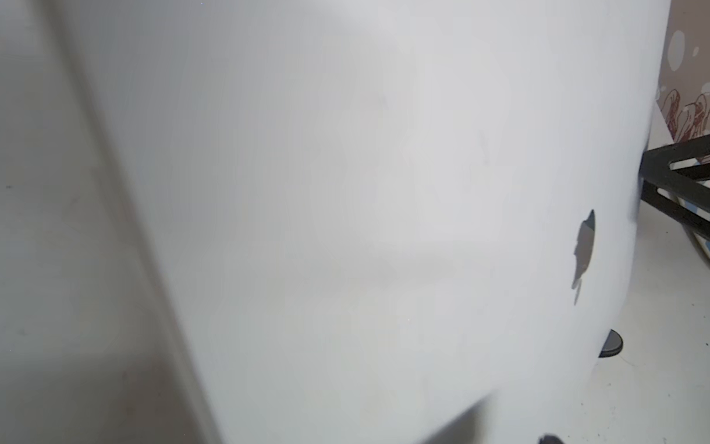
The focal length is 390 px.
Is pixel <64, 243> further away from the camera than the lid at <371, 189>?
A. No
B. Yes
=> B.
What distance is pixel <524, 402> from the camera at?
A. 125 mm
B. 85 mm
C. 182 mm
D. 266 mm
=> A.
Need depth of pixel <581, 402> from the camera.
A. 472 mm
B. 233 mm
=> B.
Tell which is farther away: pixel <453, 210> or pixel <537, 270>.
A. pixel <453, 210>
B. pixel <537, 270>
=> B.
What's the z-distance of pixel <415, 388> from the camera?
A. 75 mm
B. 149 mm
=> A.
depth from camera for pixel <35, 429>
A. 194 mm
B. 75 mm
C. 46 mm
D. 121 mm
=> D.
